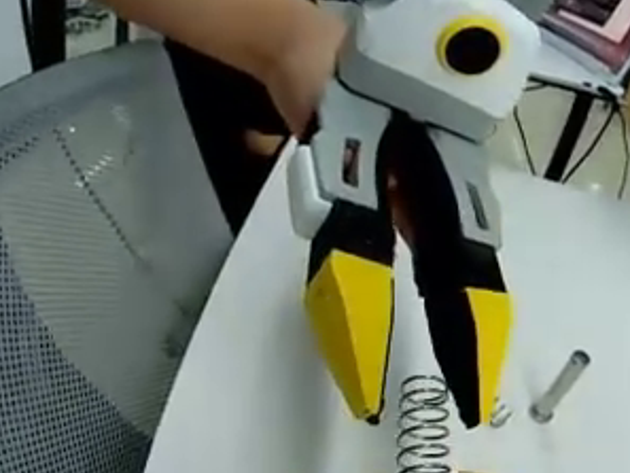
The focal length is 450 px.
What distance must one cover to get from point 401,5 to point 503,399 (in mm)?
234

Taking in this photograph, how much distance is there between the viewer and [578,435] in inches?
8.98

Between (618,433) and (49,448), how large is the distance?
343mm

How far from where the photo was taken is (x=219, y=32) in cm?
24.2

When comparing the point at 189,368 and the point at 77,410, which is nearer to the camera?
the point at 77,410

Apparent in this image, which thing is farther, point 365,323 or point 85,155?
point 85,155

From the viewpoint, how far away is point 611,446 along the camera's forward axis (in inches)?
8.63

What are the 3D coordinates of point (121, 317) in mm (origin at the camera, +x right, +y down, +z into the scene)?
(-120, 45, 253)

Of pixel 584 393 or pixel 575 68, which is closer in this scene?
pixel 584 393

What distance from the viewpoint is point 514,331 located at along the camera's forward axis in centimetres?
30.7

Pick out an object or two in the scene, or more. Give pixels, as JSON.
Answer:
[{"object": "spring", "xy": [427, 461]}]

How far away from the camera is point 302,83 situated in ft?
0.746

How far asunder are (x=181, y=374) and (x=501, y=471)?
19.5cm

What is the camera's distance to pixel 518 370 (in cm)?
27.5

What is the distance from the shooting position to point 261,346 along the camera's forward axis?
27.8 cm

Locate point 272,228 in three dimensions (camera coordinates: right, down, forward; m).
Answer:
(-0.037, -0.008, 0.389)

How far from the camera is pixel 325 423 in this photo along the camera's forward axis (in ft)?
0.768

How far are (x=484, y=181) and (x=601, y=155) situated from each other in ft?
11.808
